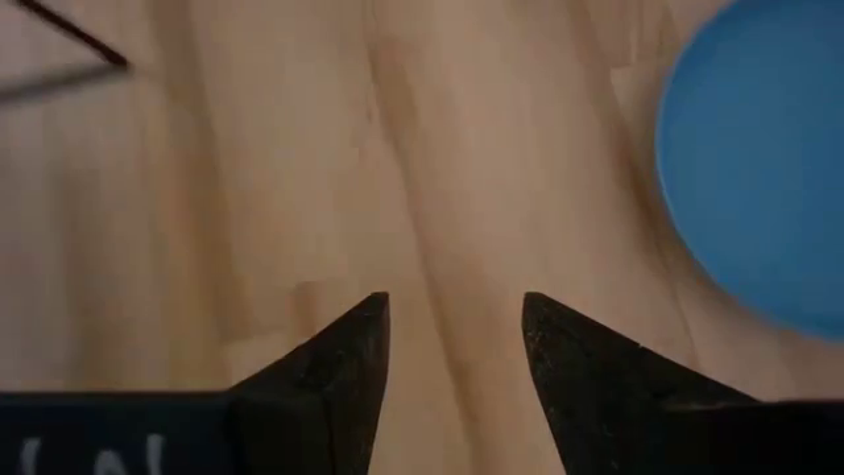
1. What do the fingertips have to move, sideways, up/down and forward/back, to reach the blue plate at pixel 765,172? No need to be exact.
Move the gripper 18 centimetres to the right, 1 centimetre up and 14 centimetres forward.
